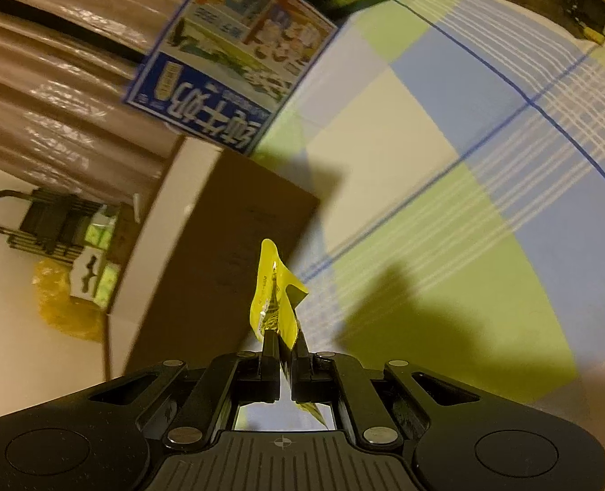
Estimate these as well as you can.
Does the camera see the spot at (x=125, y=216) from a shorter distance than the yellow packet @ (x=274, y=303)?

no

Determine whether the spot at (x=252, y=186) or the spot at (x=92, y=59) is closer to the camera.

the spot at (x=252, y=186)

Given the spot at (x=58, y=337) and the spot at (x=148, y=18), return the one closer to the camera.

the spot at (x=148, y=18)

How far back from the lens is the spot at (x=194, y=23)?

14.8 inches

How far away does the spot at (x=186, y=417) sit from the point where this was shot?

2.4 inches

